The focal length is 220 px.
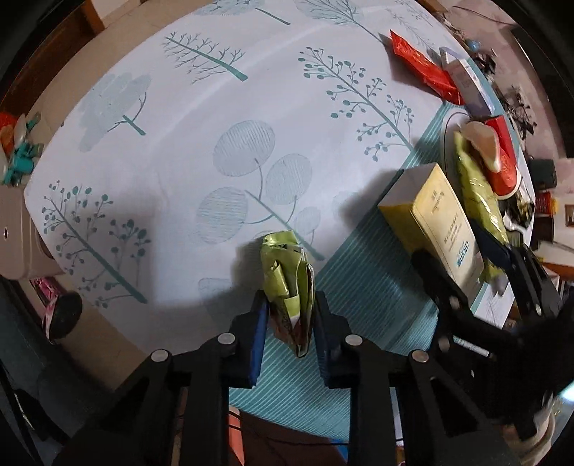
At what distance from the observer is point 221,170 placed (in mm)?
121

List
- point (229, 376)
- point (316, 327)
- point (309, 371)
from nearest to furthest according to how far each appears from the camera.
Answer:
point (229, 376)
point (316, 327)
point (309, 371)

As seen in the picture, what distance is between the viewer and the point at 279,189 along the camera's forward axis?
0.425 feet

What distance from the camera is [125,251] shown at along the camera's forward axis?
0.361ft

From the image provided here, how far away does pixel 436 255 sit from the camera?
116mm

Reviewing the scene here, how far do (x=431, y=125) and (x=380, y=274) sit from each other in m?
0.152

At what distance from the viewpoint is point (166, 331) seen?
119 millimetres

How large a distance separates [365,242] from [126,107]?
0.193m

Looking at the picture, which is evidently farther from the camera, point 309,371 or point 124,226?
point 309,371

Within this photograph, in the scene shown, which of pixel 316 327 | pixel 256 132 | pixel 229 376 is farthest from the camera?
pixel 256 132

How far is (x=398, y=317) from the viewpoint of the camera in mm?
158

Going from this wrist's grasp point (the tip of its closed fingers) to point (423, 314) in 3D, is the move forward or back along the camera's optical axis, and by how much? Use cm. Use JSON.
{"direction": "forward", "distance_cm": 3.6}

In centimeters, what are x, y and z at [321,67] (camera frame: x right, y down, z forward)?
(2.7, -13.4, 12.9)

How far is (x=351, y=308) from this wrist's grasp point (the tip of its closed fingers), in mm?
50

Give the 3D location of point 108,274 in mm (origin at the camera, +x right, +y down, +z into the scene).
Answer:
(-115, 21, 108)

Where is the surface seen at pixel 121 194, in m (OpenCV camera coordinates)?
(-0.102, -0.029, 0.107)

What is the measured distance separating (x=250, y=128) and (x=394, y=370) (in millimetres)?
144

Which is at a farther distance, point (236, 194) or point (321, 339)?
point (236, 194)

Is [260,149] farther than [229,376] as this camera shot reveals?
Yes

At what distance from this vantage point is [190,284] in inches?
4.78

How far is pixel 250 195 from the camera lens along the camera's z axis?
0.413ft

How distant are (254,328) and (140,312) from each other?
8.6 cm

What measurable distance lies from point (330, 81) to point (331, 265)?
0.136 meters

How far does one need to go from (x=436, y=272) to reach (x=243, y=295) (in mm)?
120

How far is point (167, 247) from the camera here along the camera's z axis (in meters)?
0.117

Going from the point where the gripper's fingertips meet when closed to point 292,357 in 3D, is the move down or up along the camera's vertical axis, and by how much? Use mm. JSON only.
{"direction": "down", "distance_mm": 46}

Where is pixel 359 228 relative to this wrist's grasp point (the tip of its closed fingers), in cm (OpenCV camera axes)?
(4.9, -4.4, 1.3)
